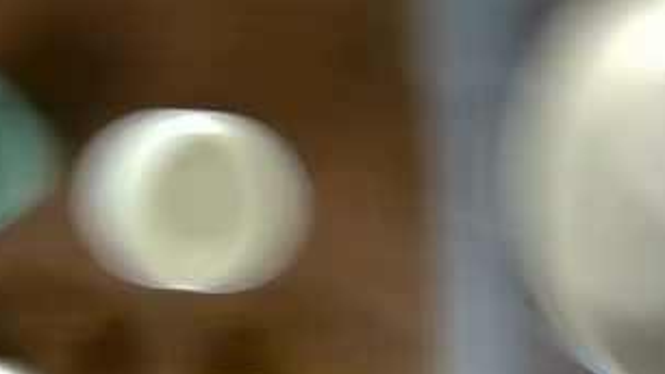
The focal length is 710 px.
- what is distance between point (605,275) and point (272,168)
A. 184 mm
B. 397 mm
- A
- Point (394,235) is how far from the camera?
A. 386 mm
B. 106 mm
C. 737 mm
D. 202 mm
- A
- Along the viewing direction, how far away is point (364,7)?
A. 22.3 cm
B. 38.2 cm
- B
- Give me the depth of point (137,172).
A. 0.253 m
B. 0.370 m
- B
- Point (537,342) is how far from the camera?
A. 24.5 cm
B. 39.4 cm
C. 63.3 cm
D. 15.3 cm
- B
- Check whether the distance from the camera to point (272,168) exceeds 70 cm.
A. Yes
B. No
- B
